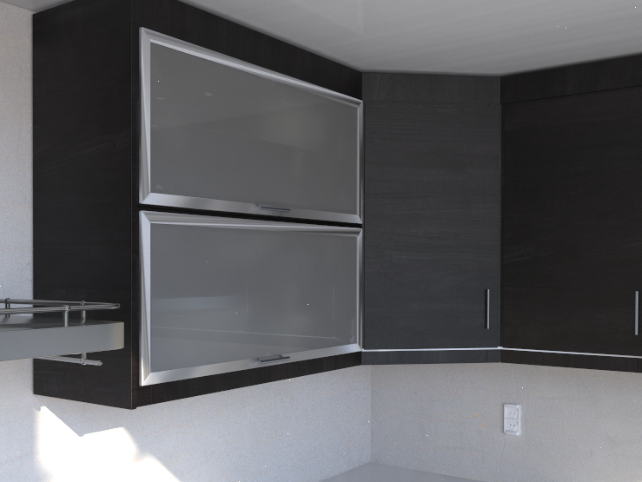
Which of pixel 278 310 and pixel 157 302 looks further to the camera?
pixel 278 310

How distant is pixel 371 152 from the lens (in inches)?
94.5

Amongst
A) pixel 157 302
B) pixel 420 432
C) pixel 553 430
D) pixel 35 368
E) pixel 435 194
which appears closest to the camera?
pixel 157 302

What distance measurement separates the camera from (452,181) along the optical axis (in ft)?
8.01

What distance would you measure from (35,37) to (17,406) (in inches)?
34.6

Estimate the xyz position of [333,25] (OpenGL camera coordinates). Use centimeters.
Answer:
(3, 55, -198)

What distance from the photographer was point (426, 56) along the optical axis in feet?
7.48

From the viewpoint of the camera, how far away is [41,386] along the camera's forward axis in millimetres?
1785

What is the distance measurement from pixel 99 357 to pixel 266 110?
763mm

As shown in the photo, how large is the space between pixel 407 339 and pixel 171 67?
114cm

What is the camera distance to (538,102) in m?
2.41

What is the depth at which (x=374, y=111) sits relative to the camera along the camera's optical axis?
7.89ft

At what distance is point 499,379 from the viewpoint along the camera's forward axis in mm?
2798

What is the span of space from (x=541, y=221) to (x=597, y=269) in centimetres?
22

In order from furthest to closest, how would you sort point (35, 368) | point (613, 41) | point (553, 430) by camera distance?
point (553, 430) → point (613, 41) → point (35, 368)

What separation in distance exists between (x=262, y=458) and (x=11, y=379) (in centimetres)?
101

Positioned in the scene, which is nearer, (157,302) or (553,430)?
(157,302)

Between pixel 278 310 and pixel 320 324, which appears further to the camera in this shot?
pixel 320 324

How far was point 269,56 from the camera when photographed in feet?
6.65

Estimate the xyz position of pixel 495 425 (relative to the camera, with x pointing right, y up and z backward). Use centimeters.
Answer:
(63, -67, -280)

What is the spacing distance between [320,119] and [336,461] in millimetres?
1362

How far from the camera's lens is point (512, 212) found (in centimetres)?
245

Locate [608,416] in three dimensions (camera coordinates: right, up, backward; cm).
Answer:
(95, -58, -258)
